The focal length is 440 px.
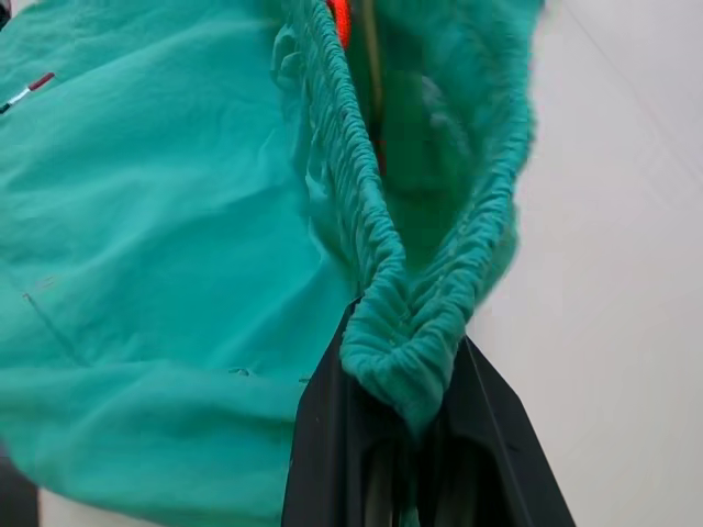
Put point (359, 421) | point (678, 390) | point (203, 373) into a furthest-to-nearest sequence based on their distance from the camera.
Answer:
point (678, 390) > point (203, 373) > point (359, 421)

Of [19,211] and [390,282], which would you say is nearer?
[390,282]

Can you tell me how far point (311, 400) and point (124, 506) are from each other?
0.363 feet

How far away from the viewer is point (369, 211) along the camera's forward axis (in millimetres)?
79

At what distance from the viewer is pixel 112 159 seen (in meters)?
0.19

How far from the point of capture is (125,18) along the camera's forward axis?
22.1cm

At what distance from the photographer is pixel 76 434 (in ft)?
0.46

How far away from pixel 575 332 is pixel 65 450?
0.699 ft

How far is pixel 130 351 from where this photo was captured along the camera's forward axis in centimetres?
15.6

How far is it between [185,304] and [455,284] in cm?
12.9

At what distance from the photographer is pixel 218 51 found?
0.696ft

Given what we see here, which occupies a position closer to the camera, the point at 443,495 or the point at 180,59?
the point at 443,495

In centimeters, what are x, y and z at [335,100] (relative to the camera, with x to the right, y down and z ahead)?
(-0.3, -3.9, 10.3)

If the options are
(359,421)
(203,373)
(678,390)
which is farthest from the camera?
(678,390)

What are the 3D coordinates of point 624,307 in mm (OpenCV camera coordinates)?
(141, 22, 220)

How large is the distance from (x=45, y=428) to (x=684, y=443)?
0.857 ft

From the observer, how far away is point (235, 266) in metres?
0.17

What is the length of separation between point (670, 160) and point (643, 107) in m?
0.04

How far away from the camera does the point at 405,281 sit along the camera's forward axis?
6.9cm

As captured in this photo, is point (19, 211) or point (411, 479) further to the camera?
point (19, 211)

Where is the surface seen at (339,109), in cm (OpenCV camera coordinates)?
(-0.2, -3.6, 9.9)

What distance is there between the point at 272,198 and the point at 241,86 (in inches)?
2.58

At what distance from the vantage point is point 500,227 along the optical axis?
0.217 ft
